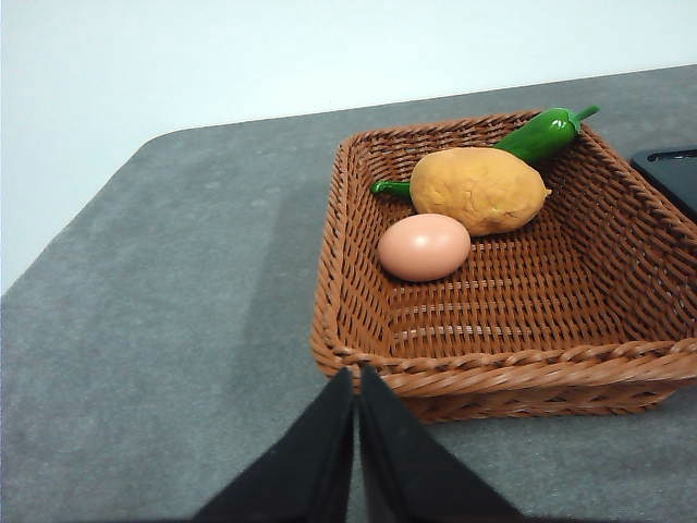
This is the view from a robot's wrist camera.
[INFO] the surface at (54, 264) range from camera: 42.6cm.
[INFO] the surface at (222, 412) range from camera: 26.8cm.
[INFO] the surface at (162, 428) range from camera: 26.4cm.
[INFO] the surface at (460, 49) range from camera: 66.8cm.
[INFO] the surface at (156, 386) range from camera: 29.0cm.
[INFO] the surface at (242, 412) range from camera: 26.6cm.
